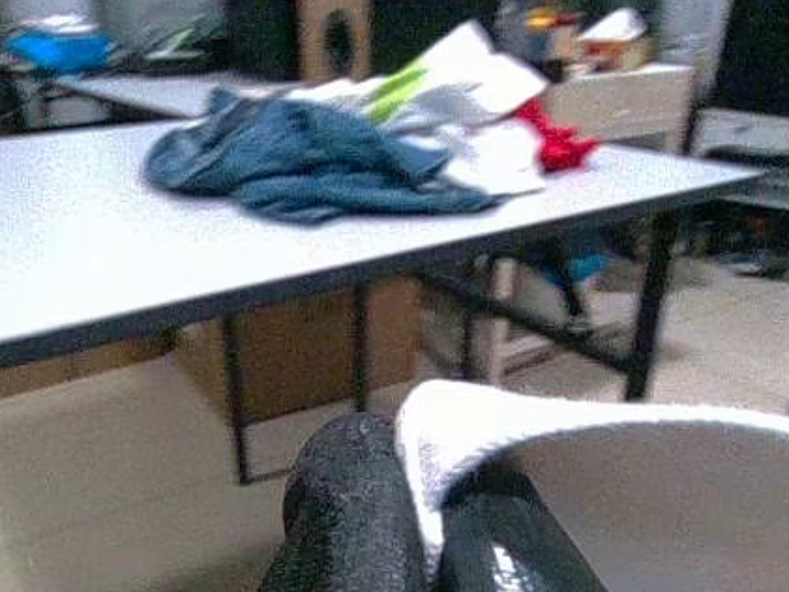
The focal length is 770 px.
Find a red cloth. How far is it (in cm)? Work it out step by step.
Location: (563, 152)
Opposite edges: (513, 114), (582, 163)
Span in the image = sqrt((582 - 513)^2 + (163 - 114)^2) = 85 px
True span: about 8.9 cm
Depth = focal length * true span / span in the image = 770 * 8.9 / 85 = 80.6 cm
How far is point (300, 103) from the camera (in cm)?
74.9
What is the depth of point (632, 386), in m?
0.871
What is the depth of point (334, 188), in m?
0.633
